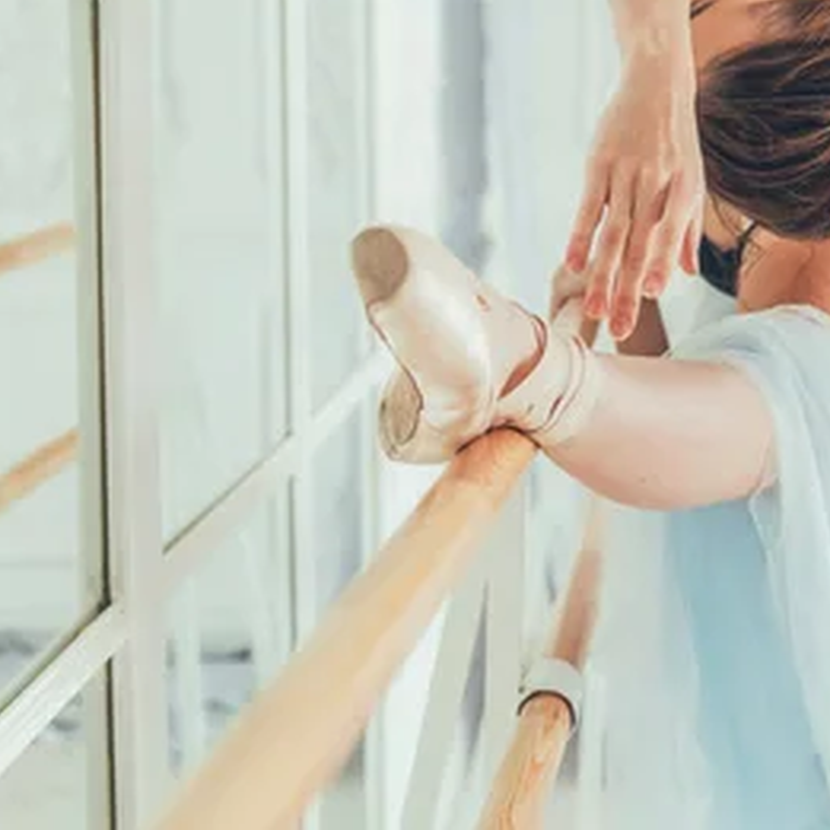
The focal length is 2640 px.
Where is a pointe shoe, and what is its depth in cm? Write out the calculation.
Location: (456, 354)
Edge pixels: (354, 240), (545, 443)
Span in the image = √((545 − 354)² + (443 − 240)²) = 279 px
Physical span ≈ 16.7 cm
Distance from the camera = focal length × physical span / span in the image = 2640 × 16.7 / 279 = 158.0 cm
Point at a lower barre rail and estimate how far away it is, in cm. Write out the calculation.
Location: (545, 701)
Edge pixels: (510, 828), (602, 504)
Span in the image = √((602 − 510)² + (828 − 504)²) = 337 px
Physical span ≈ 25.6 cm
Distance from the camera = focal length × physical span / span in the image = 2640 × 25.6 / 337 = 200.5 cm
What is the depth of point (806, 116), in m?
2.101
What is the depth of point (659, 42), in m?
2.085
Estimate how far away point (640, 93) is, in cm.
202.8
